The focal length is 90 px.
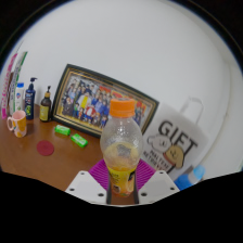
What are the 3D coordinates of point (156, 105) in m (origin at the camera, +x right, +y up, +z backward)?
(0.218, 0.096, -0.565)

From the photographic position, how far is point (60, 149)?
13.51 inches

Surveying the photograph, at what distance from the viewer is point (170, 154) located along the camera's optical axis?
1.270ft

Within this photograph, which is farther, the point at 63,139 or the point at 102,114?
the point at 102,114

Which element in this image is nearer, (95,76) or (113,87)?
(95,76)

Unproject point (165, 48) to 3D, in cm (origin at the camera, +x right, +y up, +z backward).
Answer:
(32.1, 53.9, -48.2)

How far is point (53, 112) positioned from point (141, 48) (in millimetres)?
697

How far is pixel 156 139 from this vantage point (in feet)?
1.47

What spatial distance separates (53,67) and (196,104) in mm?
1113

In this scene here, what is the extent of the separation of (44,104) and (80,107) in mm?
229

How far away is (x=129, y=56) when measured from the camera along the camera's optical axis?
499 mm

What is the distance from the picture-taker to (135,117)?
0.58 m

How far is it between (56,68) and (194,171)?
3.194ft

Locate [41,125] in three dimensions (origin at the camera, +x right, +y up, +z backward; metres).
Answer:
(-0.453, -0.024, -0.386)

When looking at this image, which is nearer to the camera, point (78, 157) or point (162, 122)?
point (78, 157)

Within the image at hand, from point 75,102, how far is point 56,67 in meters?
0.32

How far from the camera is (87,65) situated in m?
0.49

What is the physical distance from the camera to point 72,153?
1.191 feet

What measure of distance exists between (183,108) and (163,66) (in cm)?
35.6

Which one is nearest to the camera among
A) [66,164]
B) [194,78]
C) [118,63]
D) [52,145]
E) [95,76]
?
[66,164]

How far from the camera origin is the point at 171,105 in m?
0.65

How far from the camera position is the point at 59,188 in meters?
0.19

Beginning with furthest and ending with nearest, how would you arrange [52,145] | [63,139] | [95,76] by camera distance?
[95,76] > [63,139] > [52,145]
